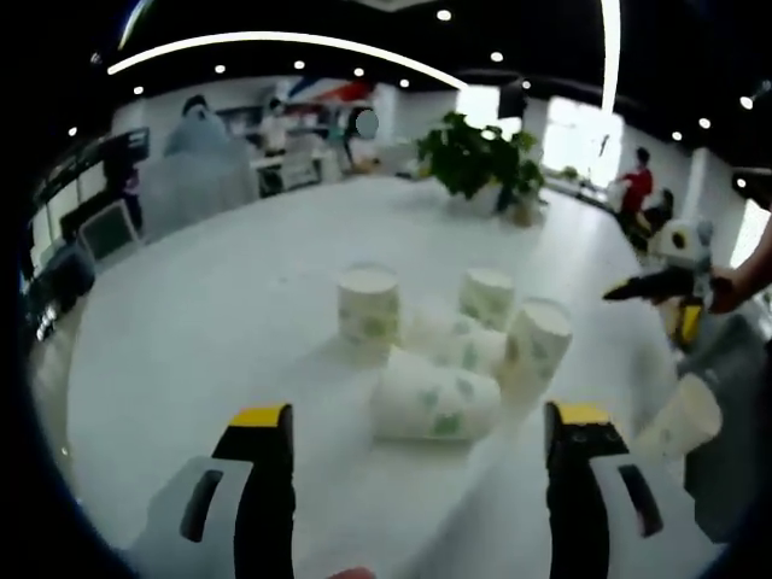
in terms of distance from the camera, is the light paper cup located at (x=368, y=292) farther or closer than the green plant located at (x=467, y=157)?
closer

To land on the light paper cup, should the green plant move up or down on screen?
down

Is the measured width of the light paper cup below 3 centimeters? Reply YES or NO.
NO

